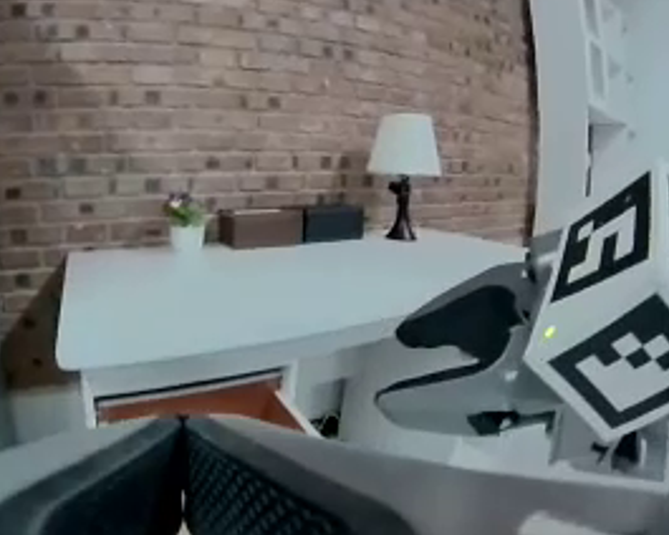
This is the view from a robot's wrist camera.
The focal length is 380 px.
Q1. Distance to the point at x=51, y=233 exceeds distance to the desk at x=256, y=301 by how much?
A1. 14.4cm

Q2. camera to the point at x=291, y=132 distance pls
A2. 115.4cm

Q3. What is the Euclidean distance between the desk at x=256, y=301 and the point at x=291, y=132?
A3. 70.0cm

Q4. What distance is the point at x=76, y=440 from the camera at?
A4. 7.7cm

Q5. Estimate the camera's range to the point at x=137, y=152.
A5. 88.0cm

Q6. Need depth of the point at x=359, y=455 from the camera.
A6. 9.4cm

